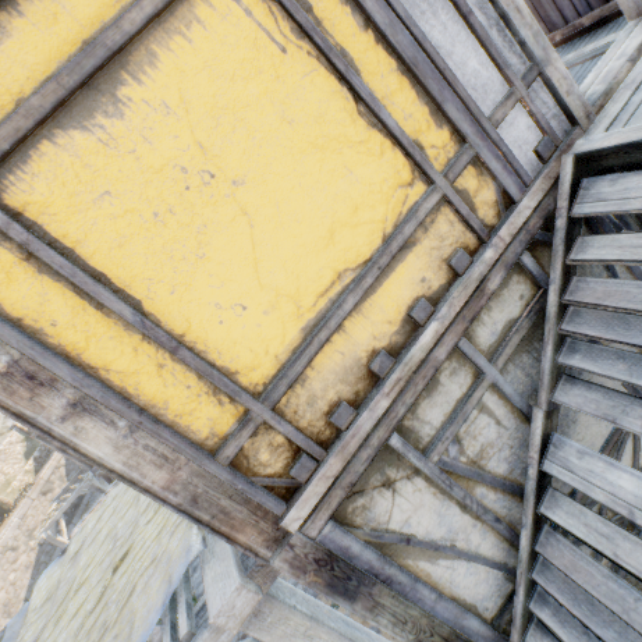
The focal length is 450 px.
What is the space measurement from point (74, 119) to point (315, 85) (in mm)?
1236

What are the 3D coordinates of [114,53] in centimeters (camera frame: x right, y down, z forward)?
(-97, -127, 205)

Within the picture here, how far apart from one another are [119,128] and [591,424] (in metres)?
3.88

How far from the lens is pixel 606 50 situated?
377cm

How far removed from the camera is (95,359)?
2.29 meters

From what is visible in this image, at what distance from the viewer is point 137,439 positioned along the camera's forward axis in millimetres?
2417

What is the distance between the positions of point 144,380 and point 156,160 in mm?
1124

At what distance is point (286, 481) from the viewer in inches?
108

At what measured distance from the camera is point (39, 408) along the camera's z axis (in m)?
2.24

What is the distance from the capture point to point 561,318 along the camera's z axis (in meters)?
3.06

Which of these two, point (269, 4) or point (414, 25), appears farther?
point (414, 25)

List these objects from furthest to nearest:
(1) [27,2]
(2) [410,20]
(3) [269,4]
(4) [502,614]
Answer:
(4) [502,614], (2) [410,20], (3) [269,4], (1) [27,2]

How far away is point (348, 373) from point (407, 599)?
1637mm

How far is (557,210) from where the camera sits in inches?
118

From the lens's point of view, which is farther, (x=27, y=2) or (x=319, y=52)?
(x=319, y=52)

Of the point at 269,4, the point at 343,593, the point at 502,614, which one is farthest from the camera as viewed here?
the point at 502,614

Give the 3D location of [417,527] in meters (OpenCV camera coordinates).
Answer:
(0.66, 1.37, 3.10)

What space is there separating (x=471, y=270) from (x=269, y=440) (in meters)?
1.67

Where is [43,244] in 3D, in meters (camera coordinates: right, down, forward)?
(-1.27, -0.36, 2.09)

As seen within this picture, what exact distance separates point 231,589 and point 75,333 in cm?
173

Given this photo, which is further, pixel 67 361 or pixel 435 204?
pixel 435 204

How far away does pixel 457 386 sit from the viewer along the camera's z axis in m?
3.04

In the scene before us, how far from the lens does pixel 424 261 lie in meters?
2.84
